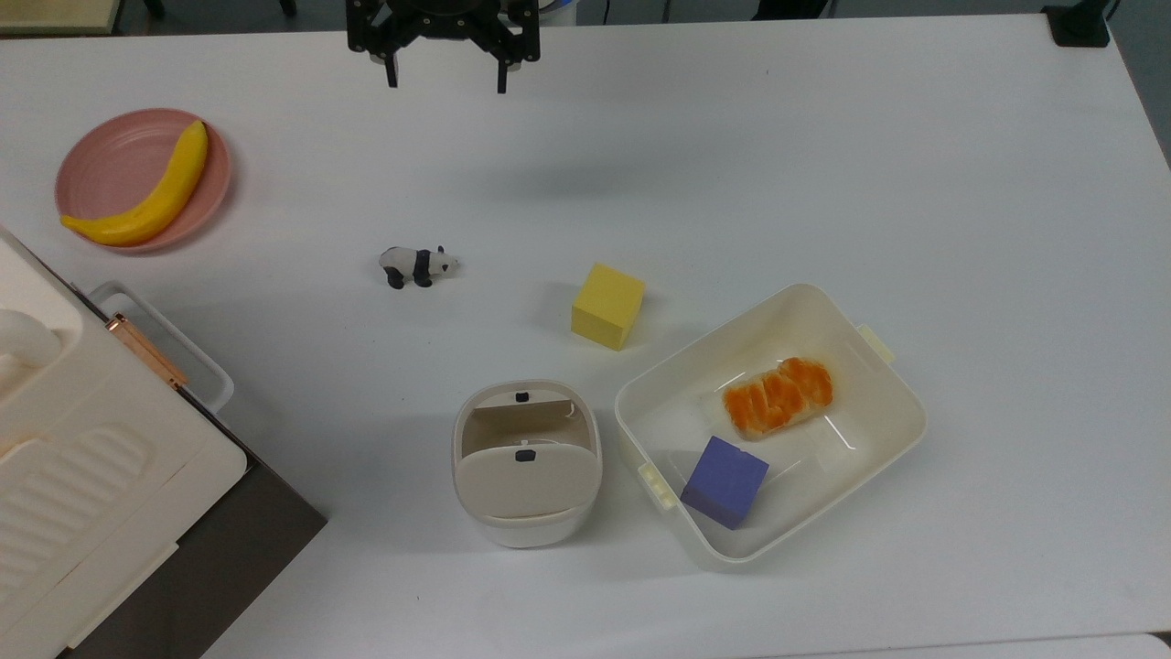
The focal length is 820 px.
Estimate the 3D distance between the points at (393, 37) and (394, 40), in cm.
0.2
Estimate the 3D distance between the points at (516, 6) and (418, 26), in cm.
7.5
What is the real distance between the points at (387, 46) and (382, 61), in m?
0.027
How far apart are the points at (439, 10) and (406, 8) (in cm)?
4.7
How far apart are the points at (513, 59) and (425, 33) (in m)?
0.073
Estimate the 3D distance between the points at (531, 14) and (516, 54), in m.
0.052
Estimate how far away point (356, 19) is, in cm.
61.5
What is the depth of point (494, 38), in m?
0.642
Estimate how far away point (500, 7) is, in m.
0.618
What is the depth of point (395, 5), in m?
0.604
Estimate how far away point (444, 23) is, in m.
0.623
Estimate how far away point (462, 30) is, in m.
0.619
